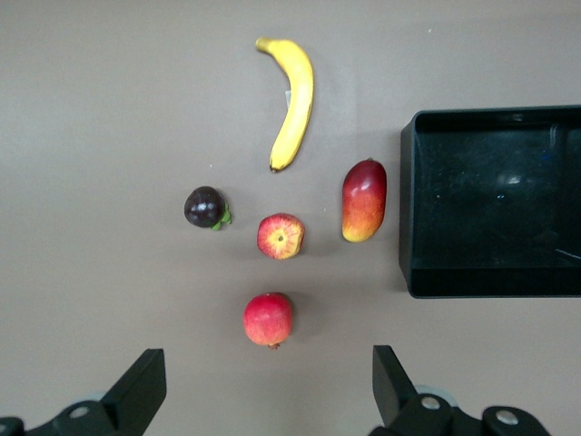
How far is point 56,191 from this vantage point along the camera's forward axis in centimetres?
57.0

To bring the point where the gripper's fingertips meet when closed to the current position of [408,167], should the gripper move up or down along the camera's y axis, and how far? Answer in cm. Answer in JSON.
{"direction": "up", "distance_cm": 13.2}

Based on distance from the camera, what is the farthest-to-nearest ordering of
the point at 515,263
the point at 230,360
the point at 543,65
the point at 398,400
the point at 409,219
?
the point at 230,360 > the point at 515,263 > the point at 543,65 > the point at 409,219 > the point at 398,400

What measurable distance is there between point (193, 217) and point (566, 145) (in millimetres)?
550

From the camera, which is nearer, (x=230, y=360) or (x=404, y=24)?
(x=404, y=24)

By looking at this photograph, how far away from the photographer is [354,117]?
52.1 centimetres

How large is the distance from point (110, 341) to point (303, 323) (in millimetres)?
342

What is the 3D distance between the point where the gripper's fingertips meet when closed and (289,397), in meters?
0.507

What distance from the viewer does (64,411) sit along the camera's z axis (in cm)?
10.4

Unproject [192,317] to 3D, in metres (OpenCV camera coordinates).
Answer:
(-0.170, 0.162, 0.594)

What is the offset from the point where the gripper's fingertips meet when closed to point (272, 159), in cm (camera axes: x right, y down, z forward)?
(-2.0, -15.4, 35.1)

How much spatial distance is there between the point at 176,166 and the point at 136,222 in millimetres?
116

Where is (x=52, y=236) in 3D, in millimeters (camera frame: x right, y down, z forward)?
(-404, 25, 585)

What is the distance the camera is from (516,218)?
0.529 meters

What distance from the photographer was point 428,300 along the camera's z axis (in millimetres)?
563

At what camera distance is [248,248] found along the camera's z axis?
1.859ft

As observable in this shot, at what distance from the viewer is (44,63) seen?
535mm

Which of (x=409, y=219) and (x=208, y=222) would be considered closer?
(x=409, y=219)

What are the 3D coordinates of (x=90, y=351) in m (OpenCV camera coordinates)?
(-0.360, 0.231, 0.619)

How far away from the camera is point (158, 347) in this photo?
609mm

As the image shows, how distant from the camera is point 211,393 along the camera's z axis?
0.618 meters

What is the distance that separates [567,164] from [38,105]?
80.8 cm

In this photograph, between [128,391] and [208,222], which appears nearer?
[128,391]

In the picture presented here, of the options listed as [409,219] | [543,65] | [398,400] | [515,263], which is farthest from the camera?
[515,263]

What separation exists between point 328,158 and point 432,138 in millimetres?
156

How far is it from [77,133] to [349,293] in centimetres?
50.3

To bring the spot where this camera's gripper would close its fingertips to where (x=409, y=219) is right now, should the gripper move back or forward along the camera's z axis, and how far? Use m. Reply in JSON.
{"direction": "forward", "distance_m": 0.289}
